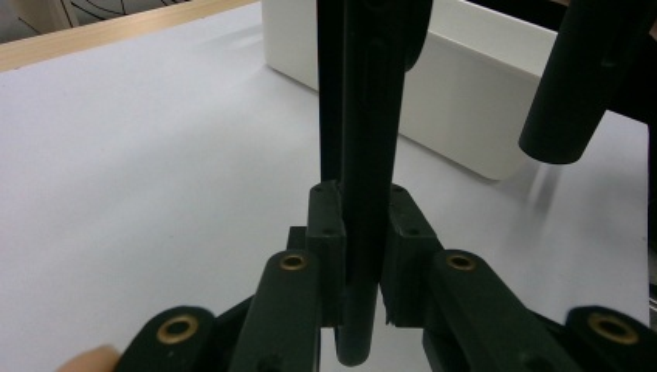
I need to know: is the spot at pixel column 214, row 351 over 0.03 meters from the camera?
yes
please estimate depth for the spot at pixel column 75, row 36
[metres]
0.380 meters, roughly.
Quick one: depth of the spot at pixel column 428, row 206 (metres)?
0.255 meters from the camera.
From this vantage point, how far off is the spot at pixel column 388, row 138 (metres)?
Roughly 0.073 meters.
What's the additional depth of the spot at pixel column 75, row 17 compared with the spot at pixel column 137, row 189 (metres)?
1.136 meters more distance.
depth from camera for the spot at pixel column 130, row 196
[metres]
Its depth is about 0.220 meters.
